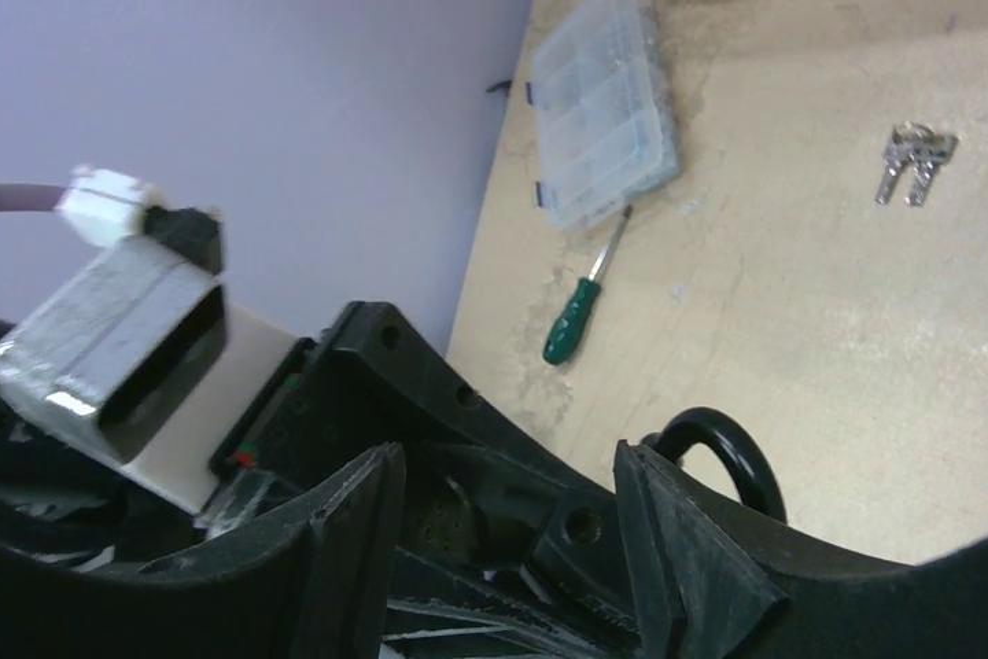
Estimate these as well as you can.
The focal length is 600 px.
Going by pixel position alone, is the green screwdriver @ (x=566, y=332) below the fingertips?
No
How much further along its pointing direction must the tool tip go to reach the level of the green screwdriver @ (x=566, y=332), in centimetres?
29.7
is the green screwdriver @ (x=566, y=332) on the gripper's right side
Yes
